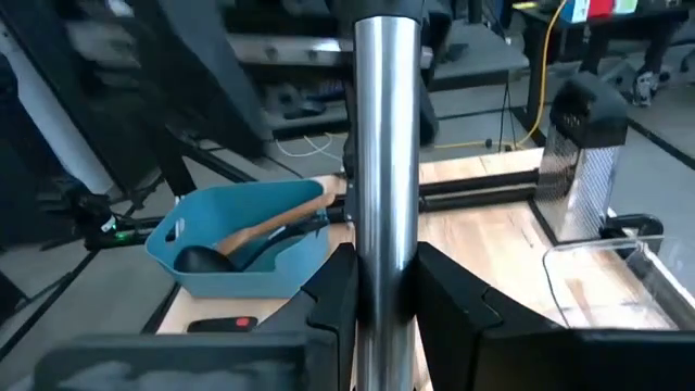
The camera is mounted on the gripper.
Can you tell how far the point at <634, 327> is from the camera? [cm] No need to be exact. 44 centimeters
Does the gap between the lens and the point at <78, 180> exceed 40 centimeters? yes
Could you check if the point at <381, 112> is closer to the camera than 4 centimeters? no
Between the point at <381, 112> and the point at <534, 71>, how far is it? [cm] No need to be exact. 269 centimeters
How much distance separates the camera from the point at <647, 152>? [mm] 2263 millimeters
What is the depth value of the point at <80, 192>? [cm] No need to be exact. 70 centimeters
